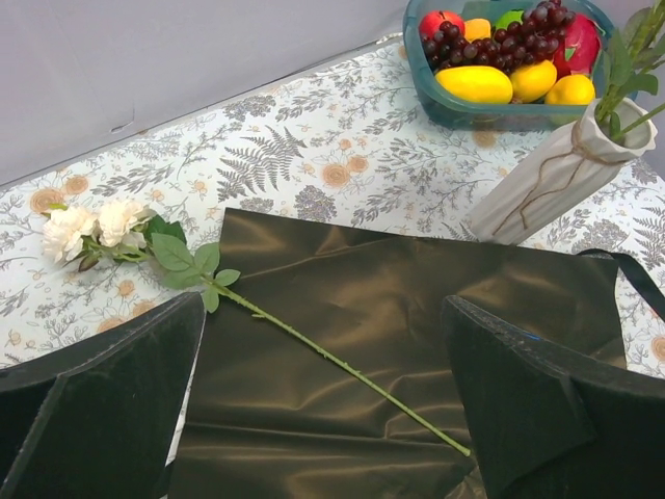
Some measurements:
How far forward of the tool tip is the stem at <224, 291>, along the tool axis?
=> The stem at <224, 291>: 19.6 cm.
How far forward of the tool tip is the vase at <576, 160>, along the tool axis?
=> The vase at <576, 160>: 25.2 cm.
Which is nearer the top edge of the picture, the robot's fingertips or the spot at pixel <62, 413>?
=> The robot's fingertips are nearer the top of the picture than the spot at pixel <62, 413>.
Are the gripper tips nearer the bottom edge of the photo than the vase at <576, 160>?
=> Yes.
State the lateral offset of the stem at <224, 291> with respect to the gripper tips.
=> It's 11.9 cm to the left.
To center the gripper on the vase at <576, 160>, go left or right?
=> From what I can see, right.
